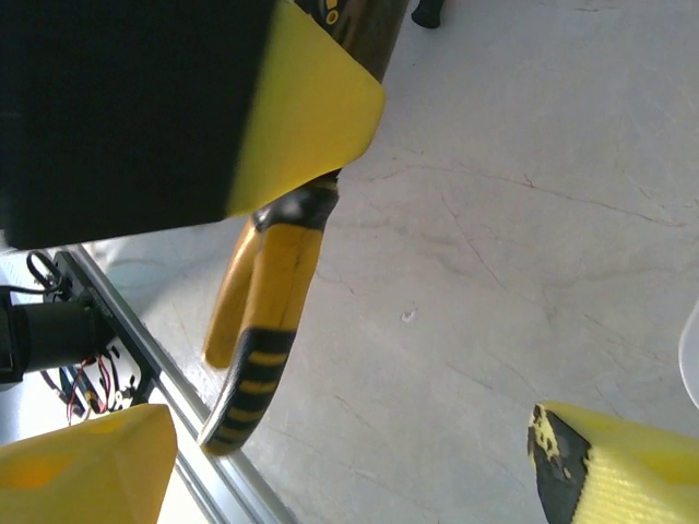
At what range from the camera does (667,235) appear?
17.4 cm

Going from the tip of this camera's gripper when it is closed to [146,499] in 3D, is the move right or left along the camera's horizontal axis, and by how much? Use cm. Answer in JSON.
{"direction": "left", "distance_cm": 3.9}

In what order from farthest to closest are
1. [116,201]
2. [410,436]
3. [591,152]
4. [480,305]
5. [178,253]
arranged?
1. [178,253]
2. [410,436]
3. [480,305]
4. [591,152]
5. [116,201]

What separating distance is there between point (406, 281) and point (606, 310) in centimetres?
9.7

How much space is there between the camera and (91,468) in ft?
0.213

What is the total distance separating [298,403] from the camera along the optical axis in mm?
282

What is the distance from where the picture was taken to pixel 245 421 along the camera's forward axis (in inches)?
4.43

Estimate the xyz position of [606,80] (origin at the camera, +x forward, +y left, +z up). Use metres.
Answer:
(0.185, -0.114, 0.080)

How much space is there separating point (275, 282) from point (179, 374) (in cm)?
29.4

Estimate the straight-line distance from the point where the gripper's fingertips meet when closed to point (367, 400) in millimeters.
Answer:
167

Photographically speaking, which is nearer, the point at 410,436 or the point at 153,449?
the point at 153,449

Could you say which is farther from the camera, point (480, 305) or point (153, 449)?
point (480, 305)

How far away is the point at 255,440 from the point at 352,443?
0.085 m

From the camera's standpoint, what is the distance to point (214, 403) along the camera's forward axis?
330 millimetres

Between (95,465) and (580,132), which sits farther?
(580,132)

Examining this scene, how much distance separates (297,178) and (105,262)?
0.411m

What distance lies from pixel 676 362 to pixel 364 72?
17.7cm

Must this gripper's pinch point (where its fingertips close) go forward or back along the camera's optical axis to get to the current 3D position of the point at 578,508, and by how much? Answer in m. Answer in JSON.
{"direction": "back", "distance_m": 0.018}

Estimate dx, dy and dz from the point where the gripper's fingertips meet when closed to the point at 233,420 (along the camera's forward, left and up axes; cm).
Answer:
(1.9, 3.1, -0.6)

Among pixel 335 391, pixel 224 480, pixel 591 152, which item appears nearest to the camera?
pixel 591 152

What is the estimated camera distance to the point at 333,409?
26.7cm

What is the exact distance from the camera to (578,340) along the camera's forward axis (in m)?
0.192

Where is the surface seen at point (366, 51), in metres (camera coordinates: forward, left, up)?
(0.085, -0.004, 0.042)

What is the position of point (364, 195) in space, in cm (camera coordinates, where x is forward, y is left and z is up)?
(25.4, -1.2, 4.0)

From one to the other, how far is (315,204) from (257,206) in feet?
0.076

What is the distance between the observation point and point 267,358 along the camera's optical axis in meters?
0.106

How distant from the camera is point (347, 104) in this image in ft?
0.261
